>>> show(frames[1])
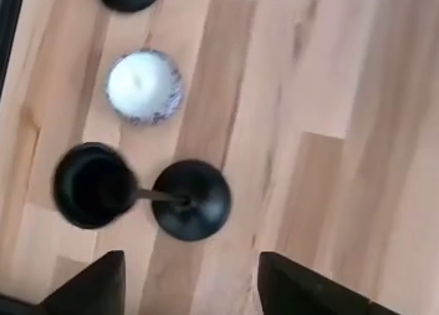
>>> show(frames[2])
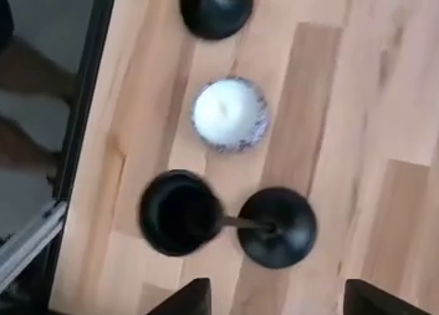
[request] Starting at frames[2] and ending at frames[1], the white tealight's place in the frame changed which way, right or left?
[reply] left
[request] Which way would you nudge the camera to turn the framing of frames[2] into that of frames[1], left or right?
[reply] right
